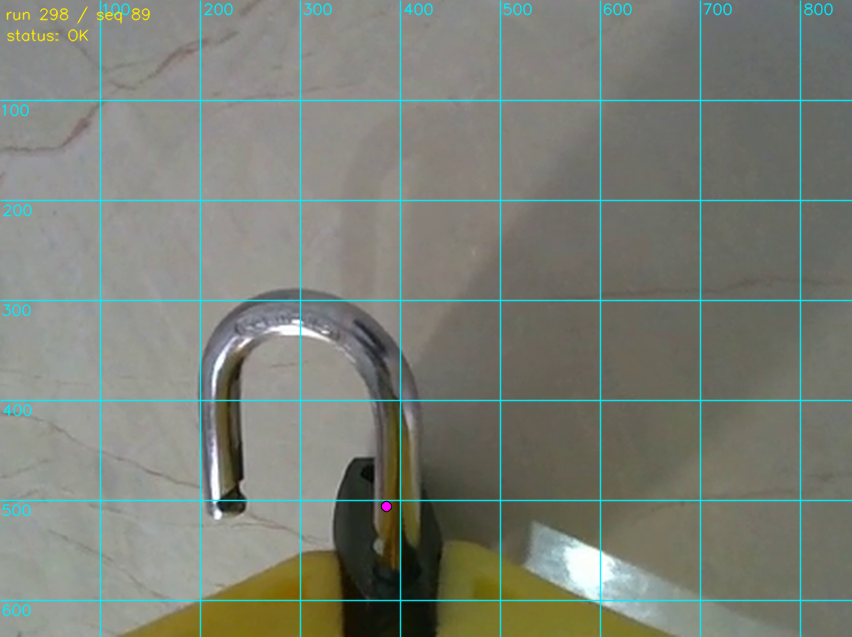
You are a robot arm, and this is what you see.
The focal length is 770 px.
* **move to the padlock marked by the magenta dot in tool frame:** 0.0 inches to the left, 0.7 inches up, 0.2 inches back
